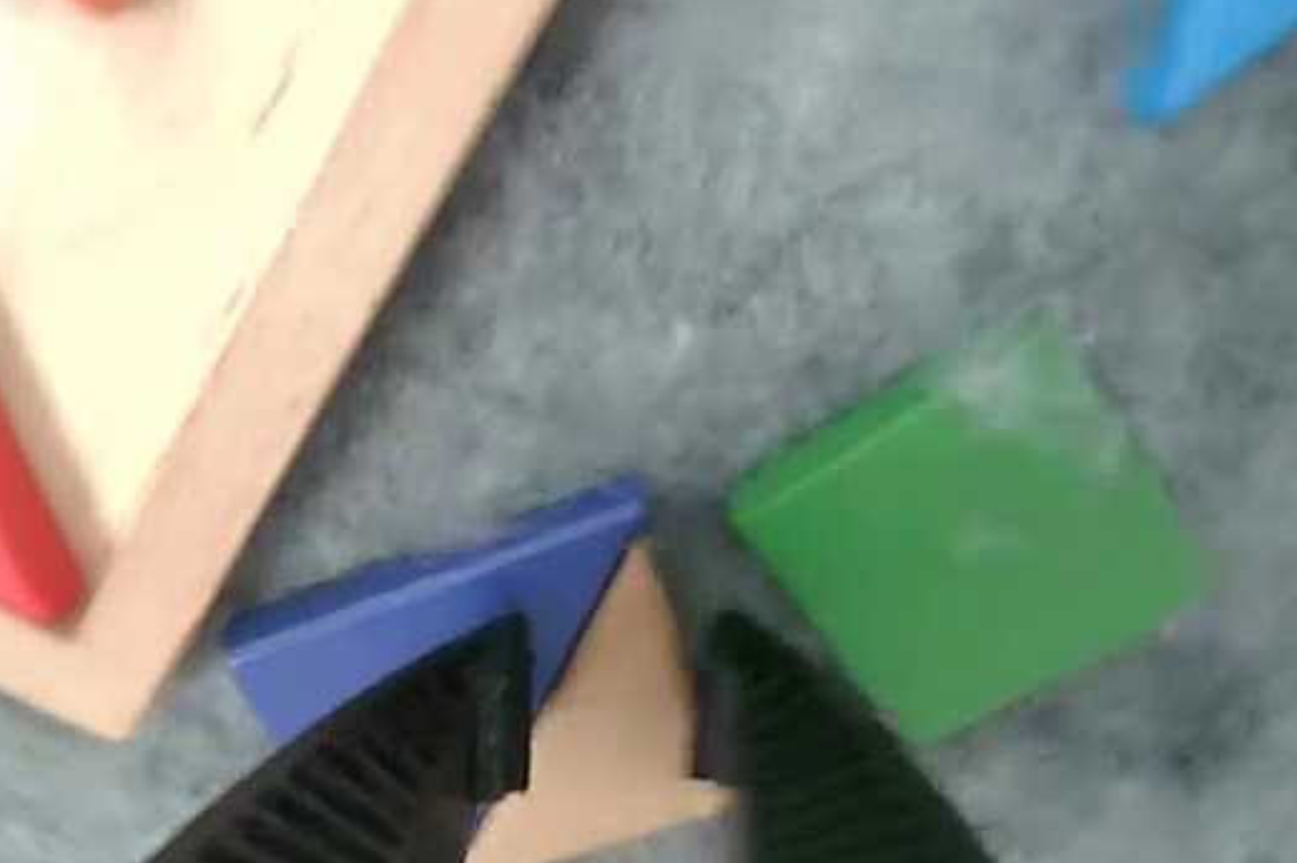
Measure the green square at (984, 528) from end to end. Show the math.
True size ≈ 3.6 cm
Edge pixels: (823, 631), (1130, 436)
Size in the image = sqrt((1130 - 823)^2 + (631 - 436)^2) = 364 px
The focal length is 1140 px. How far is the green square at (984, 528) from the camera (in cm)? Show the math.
Depth = focal length * true size / size in the image = 1140 * 3.6 / 364 = 11.3 cm
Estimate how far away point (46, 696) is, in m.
0.123
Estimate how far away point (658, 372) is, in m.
0.113
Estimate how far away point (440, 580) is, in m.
0.122
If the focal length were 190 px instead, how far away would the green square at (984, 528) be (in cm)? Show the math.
Depth = focal length * true size / size in the image = 190 * 3.6 / 364 = 1.9 cm
